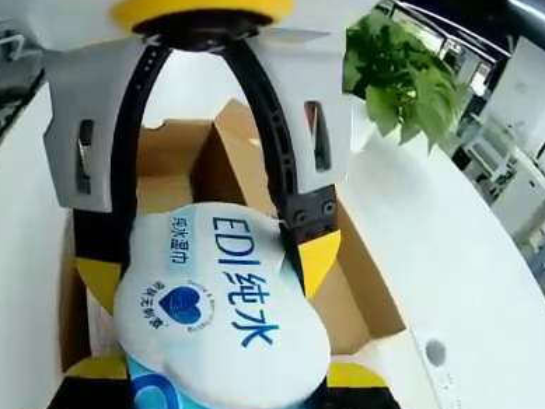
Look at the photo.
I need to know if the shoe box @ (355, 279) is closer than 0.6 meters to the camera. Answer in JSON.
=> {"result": true}
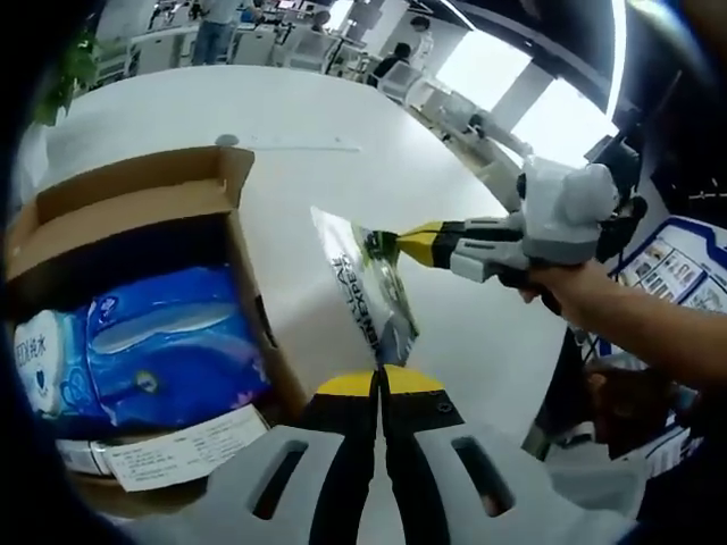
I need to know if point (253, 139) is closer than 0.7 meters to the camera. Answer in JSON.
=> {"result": true}
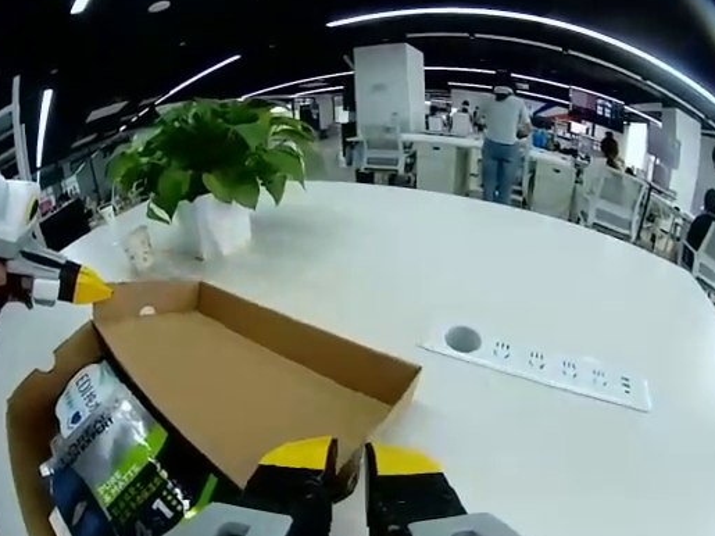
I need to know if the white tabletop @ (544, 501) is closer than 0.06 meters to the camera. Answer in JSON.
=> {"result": false}
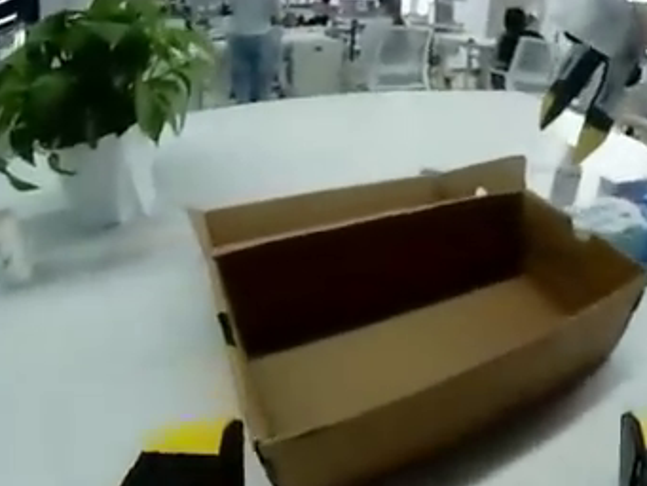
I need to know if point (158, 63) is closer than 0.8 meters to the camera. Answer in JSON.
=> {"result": true}
